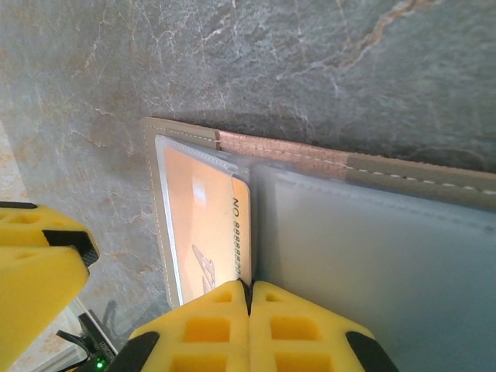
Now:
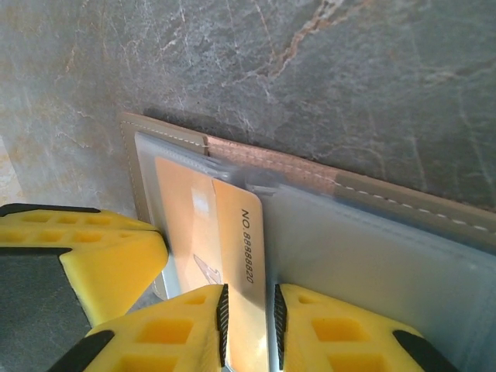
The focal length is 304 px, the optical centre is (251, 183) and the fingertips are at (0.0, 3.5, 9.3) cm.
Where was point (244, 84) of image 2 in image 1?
[306, 76]
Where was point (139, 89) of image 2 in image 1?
[171, 84]
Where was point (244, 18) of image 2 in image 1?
[313, 2]
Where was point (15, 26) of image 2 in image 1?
[31, 20]
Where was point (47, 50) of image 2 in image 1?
[65, 45]
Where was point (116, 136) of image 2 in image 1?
[139, 135]
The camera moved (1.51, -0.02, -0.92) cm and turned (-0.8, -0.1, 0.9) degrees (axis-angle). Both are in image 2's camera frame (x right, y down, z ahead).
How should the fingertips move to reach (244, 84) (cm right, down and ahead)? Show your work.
Same point in image 1: (306, 76)
Lens distortion: small
With the camera's turn undone = (306, 76) rotated by (0.8, 0.1, -0.9) degrees = (305, 70)
Parallax in x = 305 - 244 = 61 px
Pixels from centre = 305 - 251 = 54 px
Depth = (focal length * move right - pixels from centre * move ahead) / parallax = (304 * 1.51 - 54 * (-0.92)) / 61 = (459.04 - (-49.68)) / 61 = 508.72 / 61 = 8.3 cm
Right of the camera = (x - centre x) * depth / focal length = (244 - 251) * 8.3 / 304 = -0.2 cm
Down from the camera = (y - centre y) * depth / focal length = (84 - 183) * 8.3 / 304 = -2.7 cm
Offset = (right, down, depth) - fingertips = (-0.2, -2.7, 8.3) - (0.0, 3.5, 9.3) = (-0.2, -6.2, -1.0) cm
Between the fingers? no
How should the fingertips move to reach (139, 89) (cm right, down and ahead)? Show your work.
Same point in image 1: (171, 84)
Lens distortion: small
With the camera's turn undone = (171, 84) rotated by (0.8, 0.1, -0.9) degrees = (170, 81)
Parallax in x = 170 - 139 = 31 px
Pixels from centre = 170 - 251 = -81 px
Depth = (focal length * move right - pixels from centre * move ahead) / parallax = (304 * 1.51 - (-81) * (-0.92)) / 31 = (459.04 - 74.52) / 31 = 384.52 / 31 = 12.4 cm
Right of the camera = (x - centre x) * depth / focal length = (139 - 251) * 12.4 / 304 = -4.6 cm
Down from the camera = (y - centre y) * depth / focal length = (89 - 183) * 12.4 / 304 = -3.8 cm
Offset = (right, down, depth) - fingertips = (-4.6, -3.8, 12.4) - (0.0, 3.5, 9.3) = (-4.6, -7.3, 3.1) cm
Between the fingers? no
